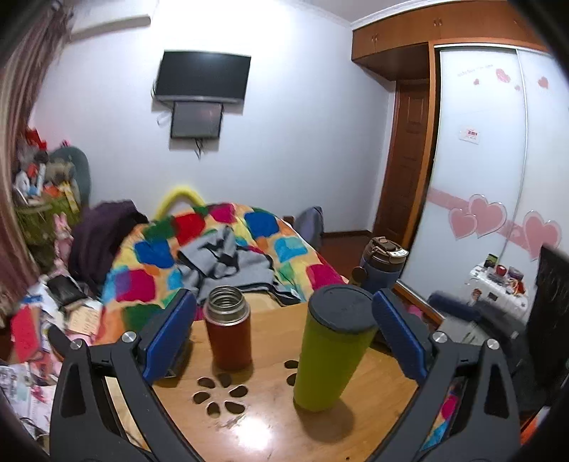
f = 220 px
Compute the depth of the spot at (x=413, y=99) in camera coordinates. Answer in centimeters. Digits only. 182.6
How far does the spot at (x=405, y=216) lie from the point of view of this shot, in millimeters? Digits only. 2165
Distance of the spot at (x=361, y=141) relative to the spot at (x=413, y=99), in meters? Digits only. 0.847
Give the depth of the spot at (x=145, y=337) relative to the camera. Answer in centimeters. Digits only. 6.7
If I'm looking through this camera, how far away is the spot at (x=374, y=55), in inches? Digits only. 59.1
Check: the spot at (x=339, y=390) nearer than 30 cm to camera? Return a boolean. true
